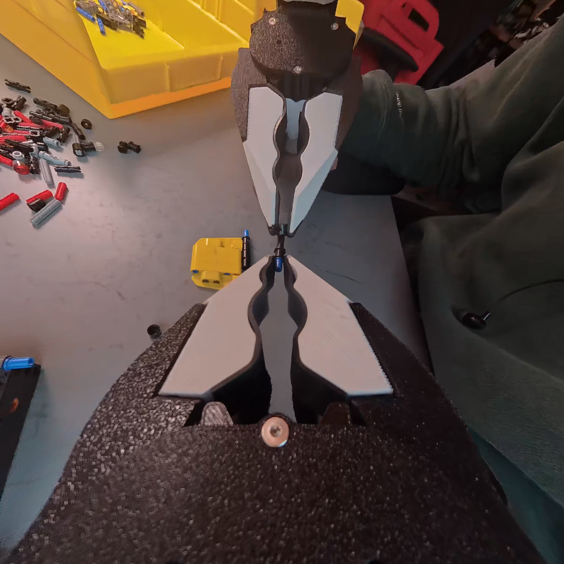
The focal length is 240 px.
The spot at (x=235, y=364) has a depth from the camera of 71 mm.
From the look of it, the yellow block located at (x=217, y=262) is 190 mm from the camera.
From the lens, the spot at (x=194, y=406) is about 60 mm away.
The distance between the lens and the grey table located at (x=128, y=250) is 179 mm.
Measured from the camera, the farther of the spot at (x=490, y=397) and the spot at (x=130, y=199) is the spot at (x=130, y=199).
The camera is separated from the spot at (x=94, y=126) by 221 mm.
The depth of the spot at (x=496, y=411) is 156 mm.
